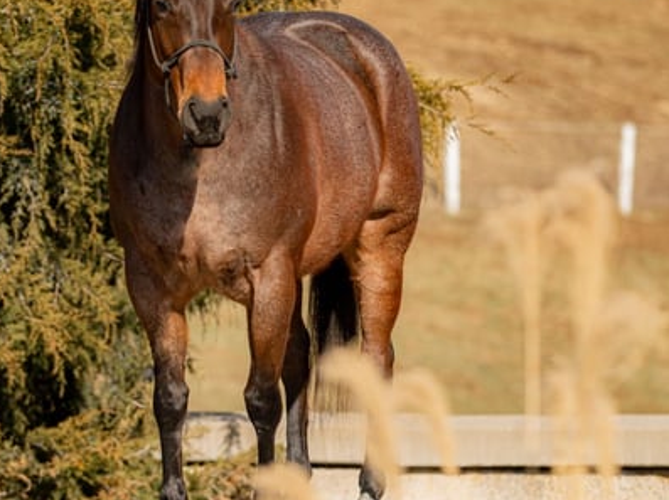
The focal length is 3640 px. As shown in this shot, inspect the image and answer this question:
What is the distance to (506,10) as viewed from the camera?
75689mm

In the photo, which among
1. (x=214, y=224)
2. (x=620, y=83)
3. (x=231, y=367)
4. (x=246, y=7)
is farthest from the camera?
(x=620, y=83)

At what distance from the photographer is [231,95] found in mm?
13672

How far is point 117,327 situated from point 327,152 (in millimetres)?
6994

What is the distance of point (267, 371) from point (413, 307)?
3475 centimetres

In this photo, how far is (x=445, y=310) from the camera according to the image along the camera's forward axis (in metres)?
48.0

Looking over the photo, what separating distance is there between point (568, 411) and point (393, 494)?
1.29m

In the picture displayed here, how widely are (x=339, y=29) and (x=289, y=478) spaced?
12381 mm

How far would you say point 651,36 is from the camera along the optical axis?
242 feet

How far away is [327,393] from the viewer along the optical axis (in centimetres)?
1702

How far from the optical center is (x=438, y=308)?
48057 mm

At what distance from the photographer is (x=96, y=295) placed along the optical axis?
21209 mm

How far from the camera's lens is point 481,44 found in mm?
70064

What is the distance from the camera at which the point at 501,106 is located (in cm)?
6520

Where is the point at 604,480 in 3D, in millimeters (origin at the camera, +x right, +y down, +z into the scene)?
(384, 329, 5199)

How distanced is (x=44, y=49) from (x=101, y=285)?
175 centimetres

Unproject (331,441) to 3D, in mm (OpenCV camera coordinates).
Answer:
(-18, 1032, 19573)

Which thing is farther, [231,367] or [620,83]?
[620,83]

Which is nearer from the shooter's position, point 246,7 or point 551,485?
point 551,485

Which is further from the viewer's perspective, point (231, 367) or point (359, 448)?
point (231, 367)

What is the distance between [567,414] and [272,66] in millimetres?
9562

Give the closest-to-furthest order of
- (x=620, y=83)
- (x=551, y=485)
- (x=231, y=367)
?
1. (x=551, y=485)
2. (x=231, y=367)
3. (x=620, y=83)

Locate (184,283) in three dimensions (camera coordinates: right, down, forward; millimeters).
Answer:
(-570, 128, 13840)
